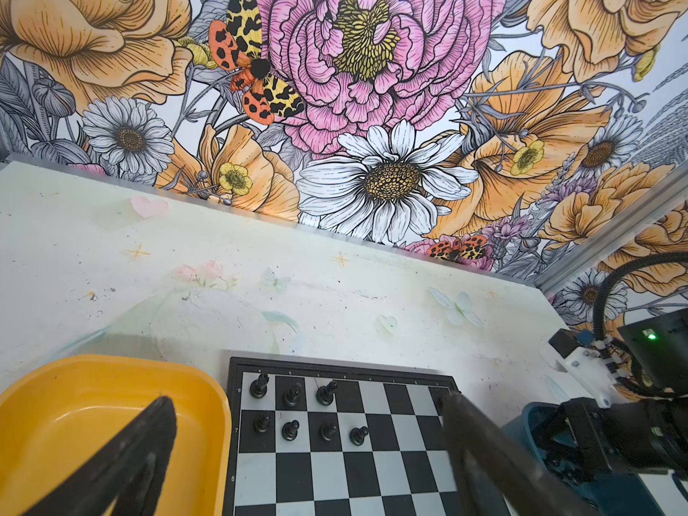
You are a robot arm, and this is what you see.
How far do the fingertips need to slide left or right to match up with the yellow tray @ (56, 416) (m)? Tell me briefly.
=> It's 0.215 m left.
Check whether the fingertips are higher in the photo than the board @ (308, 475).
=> Yes.
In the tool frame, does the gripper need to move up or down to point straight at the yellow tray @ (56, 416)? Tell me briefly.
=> Shift down.
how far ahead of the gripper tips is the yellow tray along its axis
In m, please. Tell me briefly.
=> Estimated 0.102 m.
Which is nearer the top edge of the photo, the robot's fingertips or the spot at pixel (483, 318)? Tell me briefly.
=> The spot at pixel (483, 318) is closer to the top edge than the robot's fingertips.
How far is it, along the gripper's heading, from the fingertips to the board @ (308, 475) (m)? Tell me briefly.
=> The board: 0.095 m.
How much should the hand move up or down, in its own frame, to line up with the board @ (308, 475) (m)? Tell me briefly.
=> You'd move 0.217 m down.
